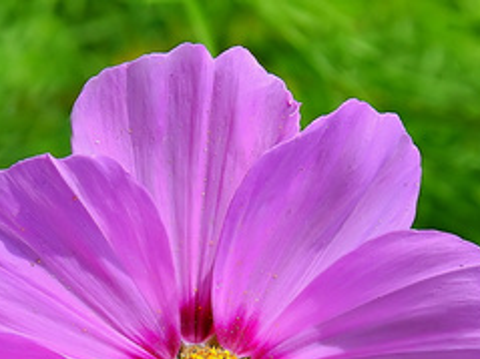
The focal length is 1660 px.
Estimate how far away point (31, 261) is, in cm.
18.9
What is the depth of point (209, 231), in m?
0.199
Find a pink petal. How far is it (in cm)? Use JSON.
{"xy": [187, 145], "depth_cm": 19.4}
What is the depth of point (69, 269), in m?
0.191
